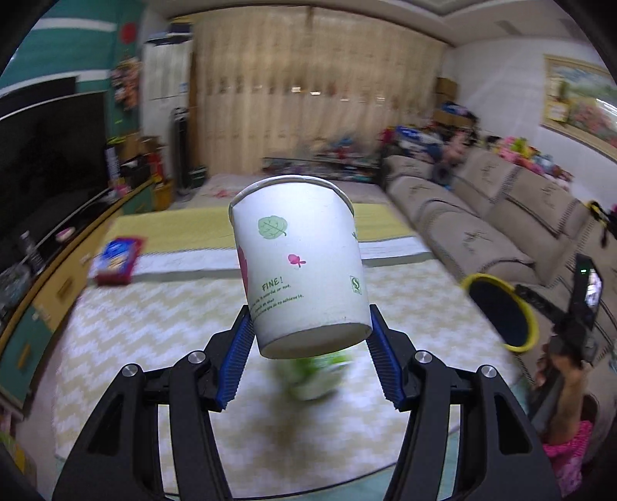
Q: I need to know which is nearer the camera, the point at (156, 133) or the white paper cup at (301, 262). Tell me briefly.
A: The white paper cup at (301, 262).
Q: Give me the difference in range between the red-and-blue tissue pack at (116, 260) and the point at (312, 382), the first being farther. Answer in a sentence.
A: Depth difference is 107 millimeters.
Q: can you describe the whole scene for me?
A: it's a living room with a long sofa along the right wall, a tv on a low cabinet on the left and closed curtains at the back. a patterned covering lies across the middle, with a red and blue pack on it. in front, a black gripper with blue pads has hold of a paper cup, and someone on the right is holding a black device.
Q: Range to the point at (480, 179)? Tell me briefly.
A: Somewhere near 1575 millimeters.
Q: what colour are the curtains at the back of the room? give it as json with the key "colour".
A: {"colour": "beige"}
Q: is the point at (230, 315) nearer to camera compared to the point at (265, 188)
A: no
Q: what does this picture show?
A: a black gripper holding a white paper cup with leaf prints in a cluttered living room.
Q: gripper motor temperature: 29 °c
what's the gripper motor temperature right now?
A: 29 °c
